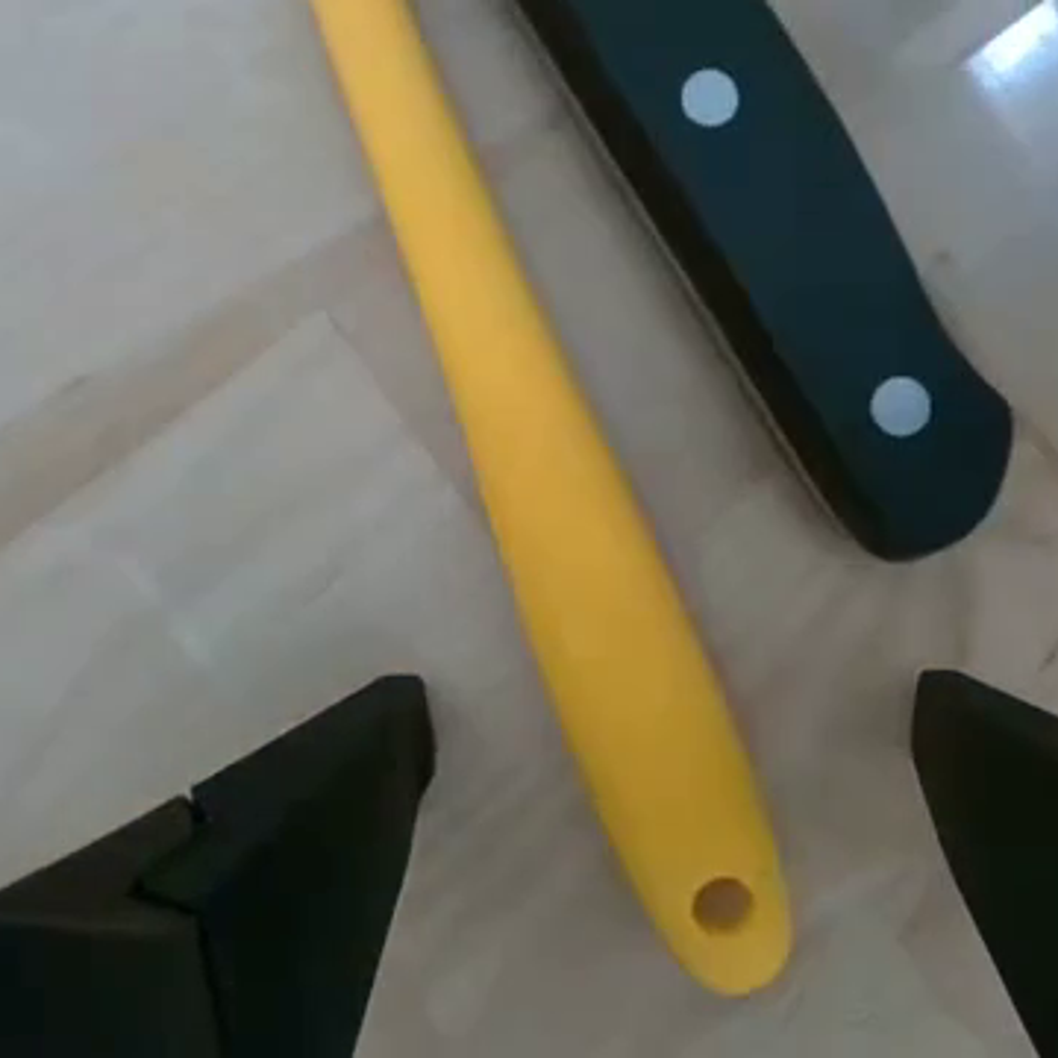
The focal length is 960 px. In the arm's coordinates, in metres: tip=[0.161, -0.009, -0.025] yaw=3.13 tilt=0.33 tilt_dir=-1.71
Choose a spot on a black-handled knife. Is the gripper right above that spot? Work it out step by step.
Black-handled knife: at (780, 251)
Spot straight below the gripper: (656, 705)
Error right in the image ≈ 0.009 m
Error up in the image ≈ 0.046 m
Image right, in the arm's axes = (cos(yaw), sin(yaw)) = (cos(3.13), sin(3.13)) = (-1.000, 0.012)
Image up, in the arm's axes = (-sin(yaw), cos(yaw)) = (-0.012, -1.000)
Move = error right × image right + error up × image up = 0.009 × (-1.000, 0.012) + 0.046 × (-0.012, -1.000) = (-0.010, -0.046) m
Target = tip + move = (0.161, -0.009) + (-0.010, -0.046) = (0.151, -0.055) m
Length of the move = √((-0.010)² + (-0.046)²) = 0.047 m
Lined up (within 0.02 m)? 0.047 ≥ 0.02, so no
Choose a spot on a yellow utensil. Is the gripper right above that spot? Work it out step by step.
Yellow utensil: at (548, 515)
Spot straight below the gripper: (656, 705)
Error right in the image ≈ -0.012 m
Error up in the image ≈ 0.022 m
Image right, in the arm's axes = (cos(yaw), sin(yaw)) = (cos(3.13), sin(3.13)) = (-1.000, 0.012)
Image up, in the arm's axes = (-sin(yaw), cos(yaw)) = (-0.012, -1.000)
Move = error right × image right + error up × image up = -0.012 × (-1.000, 0.012) + 0.022 × (-0.012, -1.000) = (0.012, -0.022) m
Target = tip + move = (0.161, -0.009) + (0.012, -0.022) = (0.173, -0.031) m
Length of the move = √(0.012² + (-0.022)²) = 0.025 m
Lined up (within 0.02 m)? 0.025 ≥ 0.02, so no
